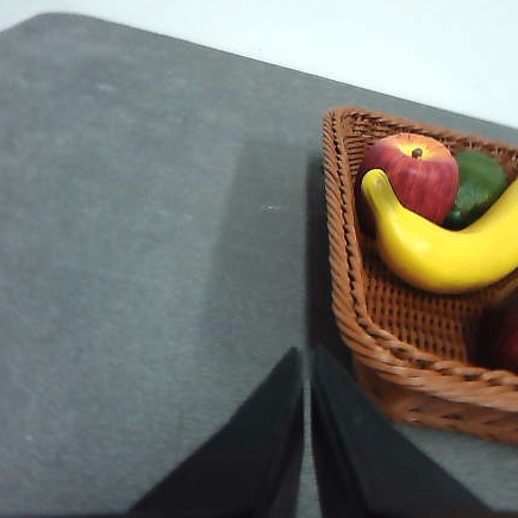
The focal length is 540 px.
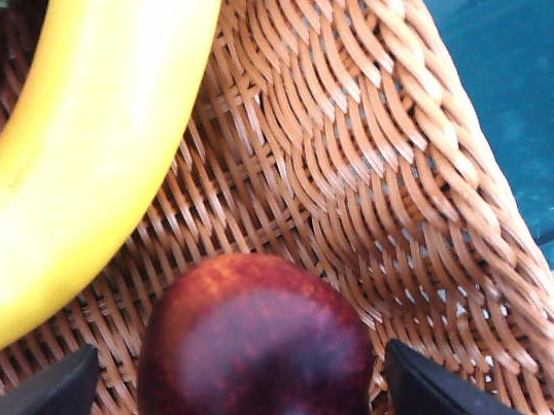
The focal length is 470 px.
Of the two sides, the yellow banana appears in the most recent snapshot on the left.
